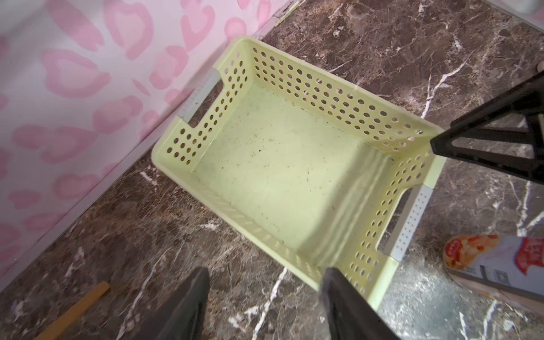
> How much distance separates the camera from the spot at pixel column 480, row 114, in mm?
About 148mm.
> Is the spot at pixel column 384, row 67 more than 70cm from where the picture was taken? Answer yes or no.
No.
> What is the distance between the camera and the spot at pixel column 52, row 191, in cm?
About 29.4cm.
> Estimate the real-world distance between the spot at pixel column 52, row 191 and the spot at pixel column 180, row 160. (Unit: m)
About 0.211m.
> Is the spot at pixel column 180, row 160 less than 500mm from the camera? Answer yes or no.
Yes.
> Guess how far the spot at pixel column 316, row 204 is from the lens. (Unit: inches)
About 11.1in.
